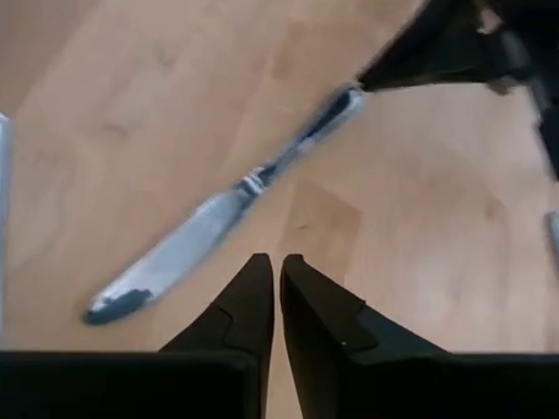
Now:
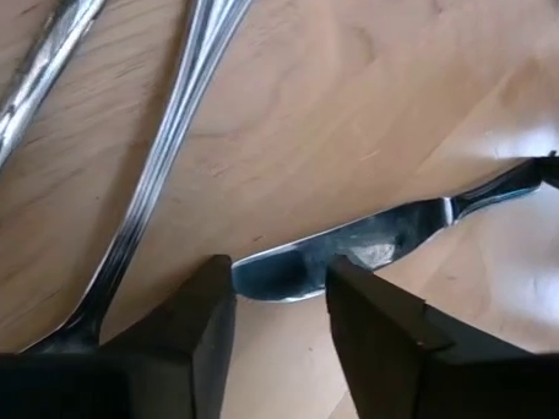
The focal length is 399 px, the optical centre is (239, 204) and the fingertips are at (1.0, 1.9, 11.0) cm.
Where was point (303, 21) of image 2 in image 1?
[59, 157]
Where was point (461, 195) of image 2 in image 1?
[266, 164]
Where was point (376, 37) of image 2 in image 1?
[123, 121]
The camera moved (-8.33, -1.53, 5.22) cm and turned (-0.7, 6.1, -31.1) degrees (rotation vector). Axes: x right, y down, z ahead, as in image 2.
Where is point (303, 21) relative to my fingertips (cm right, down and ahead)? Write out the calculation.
In image 1: (59, 157)
Lens distortion: small
Without the rotation = (59, 157) rotated by (0.7, -6.1, 31.1) degrees = (62, 47)
Parallax in x = 62 − 303 = -241 px
Pixels from centre = 62 − 239 = -177 px
Depth = (focal length × move right − pixels from centre × move ahead) ÷ parallax = (399 × (-8.33) − (-177) × 5.22) ÷ (-241) = (-3323.67 − (-923.94)) ÷ (-241) = -2399.73 ÷ (-241) = 10.0 cm
Right of the camera = (x − centre x) × depth ÷ focal length = (303 − 239) × 10.0 ÷ 399 = 1.6 cm
Down from the camera = (y − centre y) × depth ÷ focal length = (21 − 204) × 10.0 ÷ 399 = -4.6 cm
Offset = (right, down, depth) − fingertips = (1.6, -4.6, 10.0) − (1.0, 1.9, 11.0) = (0.6, -6.5, -1.0) cm
Would closing now pinch that exact spot? no
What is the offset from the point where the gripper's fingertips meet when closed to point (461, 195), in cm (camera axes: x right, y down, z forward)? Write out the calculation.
In image 1: (266, 164)
Lens distortion: small
Without the rotation = (266, 164) rotated by (0.7, -6.1, 31.1) degrees = (244, 168)
Parallax in x = 244 − 461 = -217 px
Pixels from centre = 244 − 239 = 5 px
Depth = (focal length × move right − pixels from centre × move ahead) ÷ parallax = (399 × (-8.33) − 5 × 5.22) ÷ (-217) = (-3323.67 − 26.1) ÷ (-217) = -3349.77 ÷ (-217) = 15.4 cm
Right of the camera = (x − centre x) × depth ÷ focal length = (461 − 239) × 15.4 ÷ 399 = 8.6 cm
Down from the camera = (y − centre y) × depth ÷ focal length = (195 − 204) × 15.4 ÷ 399 = -0.3 cm
Offset = (right, down, depth) − fingertips = (8.6, -0.3, 15.4) − (1.0, 1.9, 11.0) = (7.6, -2.2, 4.4) cm
Would closing now pinch that exact spot? no
